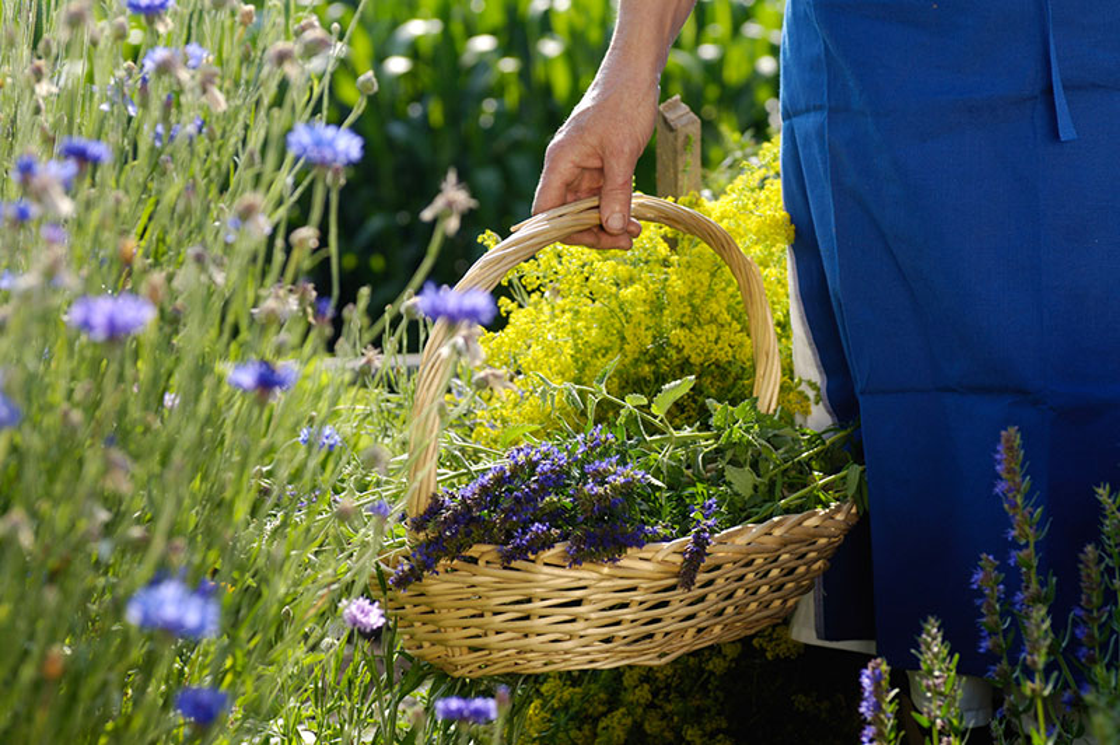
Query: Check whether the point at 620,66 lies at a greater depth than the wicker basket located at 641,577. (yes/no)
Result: Yes
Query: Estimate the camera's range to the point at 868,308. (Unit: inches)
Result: Around 55.7 inches
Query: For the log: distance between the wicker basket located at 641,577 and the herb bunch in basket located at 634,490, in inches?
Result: Around 2.9 inches
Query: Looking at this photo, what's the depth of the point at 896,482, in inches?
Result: Around 55.7 inches
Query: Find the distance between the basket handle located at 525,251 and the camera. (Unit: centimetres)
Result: Around 141.2 centimetres
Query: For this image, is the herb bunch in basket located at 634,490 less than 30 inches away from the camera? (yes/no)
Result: No
